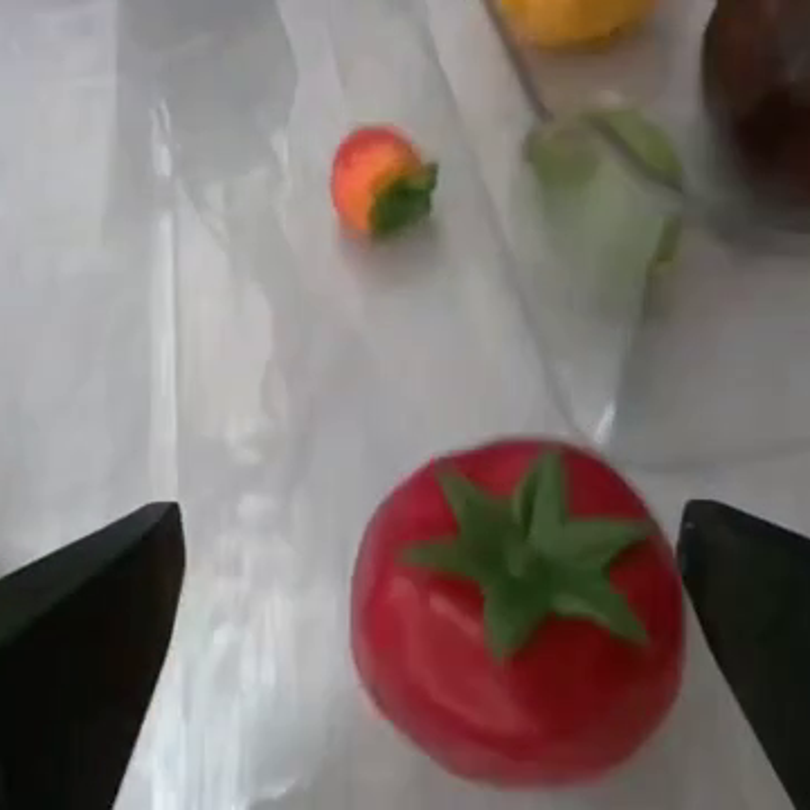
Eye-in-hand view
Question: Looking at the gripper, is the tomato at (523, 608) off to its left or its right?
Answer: right

